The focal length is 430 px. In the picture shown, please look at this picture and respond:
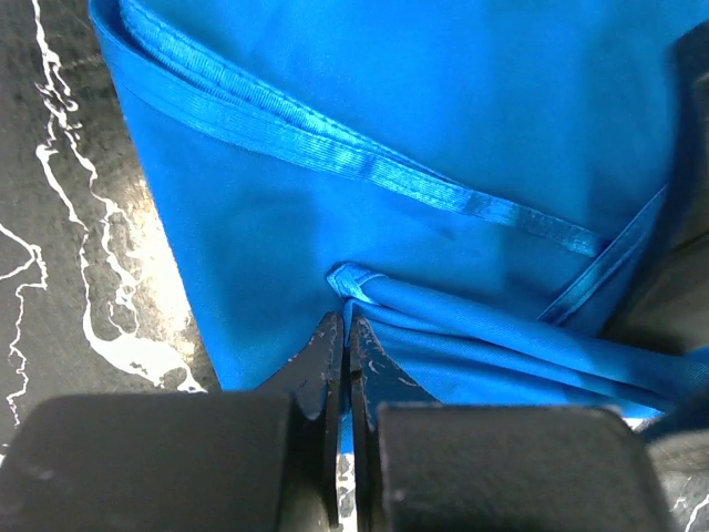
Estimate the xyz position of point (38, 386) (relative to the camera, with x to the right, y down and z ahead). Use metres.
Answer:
(-0.102, 0.037, 0.137)

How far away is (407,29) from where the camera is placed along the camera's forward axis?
132mm

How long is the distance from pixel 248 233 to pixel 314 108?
0.043 meters

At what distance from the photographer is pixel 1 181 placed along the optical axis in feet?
0.394

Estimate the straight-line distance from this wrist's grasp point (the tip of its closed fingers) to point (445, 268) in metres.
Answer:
0.040

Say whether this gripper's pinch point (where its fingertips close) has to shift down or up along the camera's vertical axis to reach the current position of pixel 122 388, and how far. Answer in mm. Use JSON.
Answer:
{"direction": "down", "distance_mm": 20}

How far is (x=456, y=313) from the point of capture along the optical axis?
0.151m

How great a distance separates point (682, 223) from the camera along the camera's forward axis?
4.82 inches

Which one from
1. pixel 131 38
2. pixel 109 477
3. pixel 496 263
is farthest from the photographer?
pixel 496 263

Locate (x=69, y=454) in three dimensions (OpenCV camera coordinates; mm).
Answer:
(-21, 13, 31)

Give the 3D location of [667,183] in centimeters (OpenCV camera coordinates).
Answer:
(12.2, -3.4, 16.7)

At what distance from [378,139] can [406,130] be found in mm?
10

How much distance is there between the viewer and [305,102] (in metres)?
0.131

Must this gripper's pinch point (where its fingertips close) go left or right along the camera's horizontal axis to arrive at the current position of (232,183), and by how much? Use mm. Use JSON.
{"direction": "left", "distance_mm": 35}

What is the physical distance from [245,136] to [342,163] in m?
0.030

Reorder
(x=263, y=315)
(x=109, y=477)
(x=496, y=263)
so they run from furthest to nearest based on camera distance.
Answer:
(x=496, y=263) > (x=263, y=315) > (x=109, y=477)

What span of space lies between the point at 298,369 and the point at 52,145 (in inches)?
3.78

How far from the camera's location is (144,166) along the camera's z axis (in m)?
0.120

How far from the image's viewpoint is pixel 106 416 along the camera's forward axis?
33 mm

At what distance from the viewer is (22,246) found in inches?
4.94

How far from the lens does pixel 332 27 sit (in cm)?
12.6

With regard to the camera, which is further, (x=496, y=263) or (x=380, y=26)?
(x=496, y=263)

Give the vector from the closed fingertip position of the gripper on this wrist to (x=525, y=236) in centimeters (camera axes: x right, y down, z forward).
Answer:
(6.7, -3.2, 1.6)

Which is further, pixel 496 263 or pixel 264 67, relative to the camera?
pixel 496 263

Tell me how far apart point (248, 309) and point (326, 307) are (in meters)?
0.026

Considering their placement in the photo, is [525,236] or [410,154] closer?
[410,154]

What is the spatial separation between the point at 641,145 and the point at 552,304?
0.072 m
